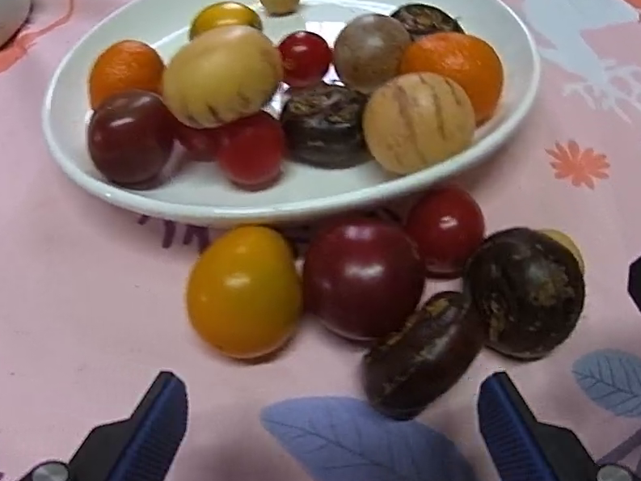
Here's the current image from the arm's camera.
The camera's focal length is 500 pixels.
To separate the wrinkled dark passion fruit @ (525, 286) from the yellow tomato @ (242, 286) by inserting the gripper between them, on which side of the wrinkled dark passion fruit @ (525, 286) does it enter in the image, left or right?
left

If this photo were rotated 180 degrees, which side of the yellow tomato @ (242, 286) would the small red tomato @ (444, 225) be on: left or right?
left

